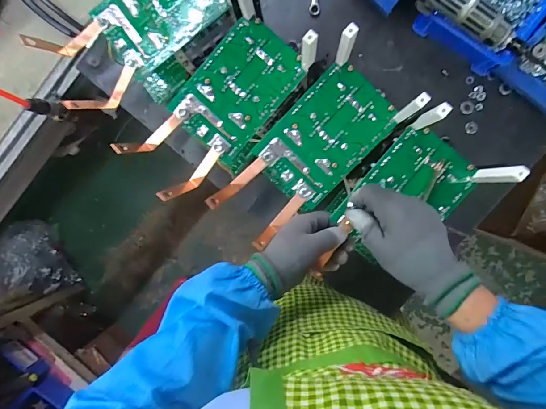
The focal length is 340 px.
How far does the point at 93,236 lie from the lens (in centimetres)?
134.8

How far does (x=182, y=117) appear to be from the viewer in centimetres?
44.6

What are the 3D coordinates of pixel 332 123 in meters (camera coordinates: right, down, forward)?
(0.076, -0.105, 0.432)

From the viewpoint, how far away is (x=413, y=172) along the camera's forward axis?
427 millimetres

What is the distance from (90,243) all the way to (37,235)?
182 mm

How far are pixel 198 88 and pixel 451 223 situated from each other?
0.473 metres

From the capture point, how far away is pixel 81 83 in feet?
2.056

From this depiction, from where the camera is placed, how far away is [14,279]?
1201 millimetres

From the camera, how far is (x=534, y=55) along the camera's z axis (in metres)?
0.478

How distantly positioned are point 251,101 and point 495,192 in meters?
0.422

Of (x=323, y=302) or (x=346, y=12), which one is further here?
(x=346, y=12)

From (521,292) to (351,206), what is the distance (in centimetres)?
119.0

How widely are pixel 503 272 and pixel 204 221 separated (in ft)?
3.694

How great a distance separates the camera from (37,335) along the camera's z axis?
1.048m

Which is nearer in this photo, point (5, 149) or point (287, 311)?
point (287, 311)

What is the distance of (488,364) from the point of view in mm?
292

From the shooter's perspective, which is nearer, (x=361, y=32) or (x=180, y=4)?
(x=180, y=4)

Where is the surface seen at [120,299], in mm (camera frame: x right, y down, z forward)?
(-602, 376, 1333)

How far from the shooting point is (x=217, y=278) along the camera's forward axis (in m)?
0.350

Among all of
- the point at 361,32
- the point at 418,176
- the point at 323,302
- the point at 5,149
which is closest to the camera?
the point at 418,176

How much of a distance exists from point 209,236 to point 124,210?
34.6cm

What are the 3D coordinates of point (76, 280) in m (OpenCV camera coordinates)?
(-0.785, 0.305, 1.346)

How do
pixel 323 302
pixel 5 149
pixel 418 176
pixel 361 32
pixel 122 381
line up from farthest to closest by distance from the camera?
1. pixel 5 149
2. pixel 361 32
3. pixel 323 302
4. pixel 418 176
5. pixel 122 381
